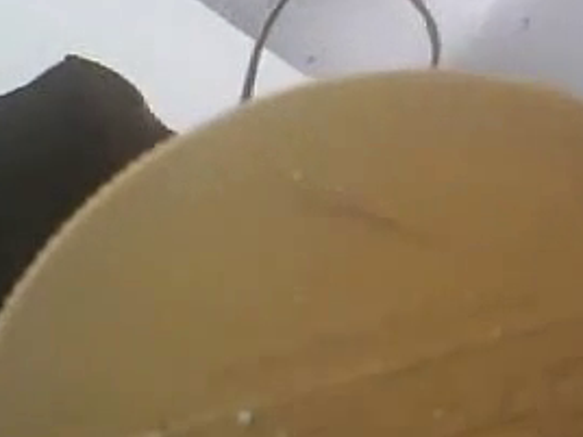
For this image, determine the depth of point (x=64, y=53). approx. 0.750 m
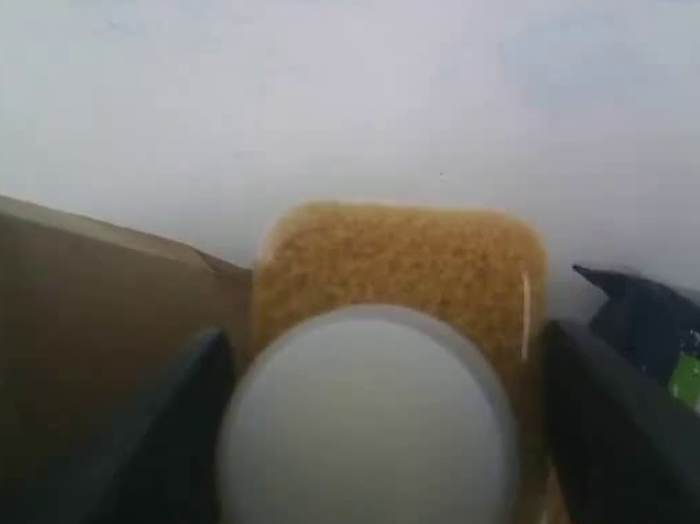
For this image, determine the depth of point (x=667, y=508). approx. 0.070 m
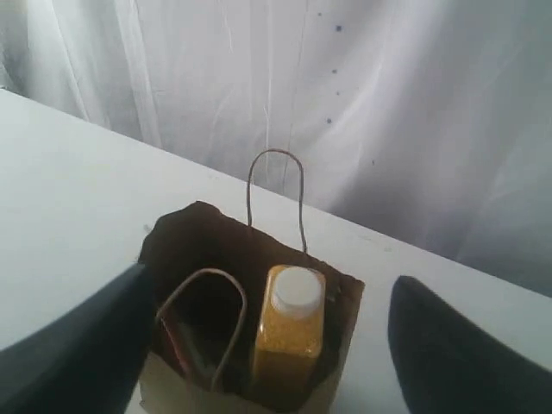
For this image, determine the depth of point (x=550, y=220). approx. 0.746 m
